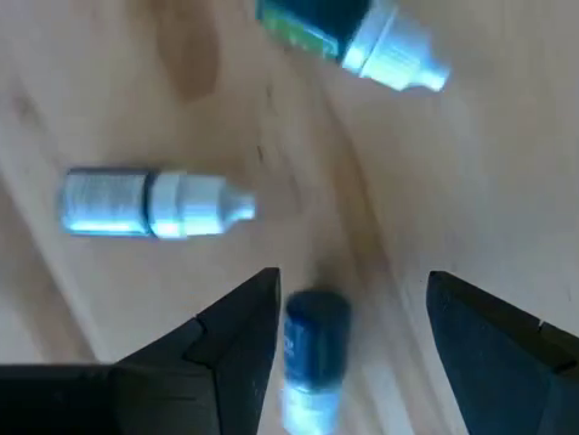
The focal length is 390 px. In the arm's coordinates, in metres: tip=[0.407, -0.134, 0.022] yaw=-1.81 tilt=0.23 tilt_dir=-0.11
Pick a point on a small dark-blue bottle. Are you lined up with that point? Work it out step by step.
Small dark-blue bottle: at (316, 340)
Where the gripper would land: (359, 279)
Gap right in the picture ≈ -0.013 m
Gap up in the picture ≈ -0.014 m
Picture right, in the arm's axes = (cos(yaw), sin(yaw)) = (cos(-1.81), sin(-1.81)) = (-0.237, -0.972)
Picture up, in the arm's axes = (-sin(yaw), cos(yaw)) = (0.972, -0.237)
Move = gap right · picture right + gap up · picture up = -0.013 · (-0.237, -0.972) + (-0.014) · (0.972, -0.237) = (-0.011, 0.016) m
Goal = tip + move = (0.407, -0.134) + (-0.011, 0.016) = (0.396, -0.118) m
Length of the move = √((-0.011)² + 0.016²) = 0.019 m
Lined up (within 0.02 m)? 0.019 < 0.02, so yes
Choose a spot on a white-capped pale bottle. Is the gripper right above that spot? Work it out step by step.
White-capped pale bottle: at (153, 203)
Where the gripper would land: (359, 279)
Gap right in the picture ≈ -0.053 m
Gap up in the picture ≈ 0.025 m
Picture right, in the arm's axes = (cos(yaw), sin(yaw)) = (cos(-1.81), sin(-1.81)) = (-0.237, -0.972)
Picture up, in the arm's axes = (-sin(yaw), cos(yaw)) = (0.972, -0.237)
Move = gap right · picture right + gap up · picture up = -0.053 · (-0.237, -0.972) + 0.025 · (0.972, -0.237) = (0.037, 0.046) m
Goal = tip + move = (0.407, -0.134) + (0.037, 0.046) = (0.444, -0.088) m
Length of the move = √(0.037² + 0.046²) = 0.059 m
Lined up (within 0.02 m)? 0.059 ≥ 0.02, so no
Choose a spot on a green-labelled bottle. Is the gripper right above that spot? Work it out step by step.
Green-labelled bottle: at (352, 34)
Where the gripper would land: (359, 279)
Gap right in the picture ≈ -0.004 m
Gap up in the picture ≈ 0.065 m
Picture right, in the arm's axes = (cos(yaw), sin(yaw)) = (cos(-1.81), sin(-1.81)) = (-0.237, -0.972)
Picture up, in the arm's axes = (-sin(yaw), cos(yaw)) = (0.972, -0.237)
Move = gap right · picture right + gap up · picture up = -0.004 · (-0.237, -0.972) + 0.065 · (0.972, -0.237) = (0.064, -0.012) m
Goal = tip + move = (0.407, -0.134) + (0.064, -0.012) = (0.471, -0.146) m
Length of the move = √(0.064² + (-0.012)²) = 0.065 m
Lined up (within 0.02 m)? 0.065 ≥ 0.02, so no
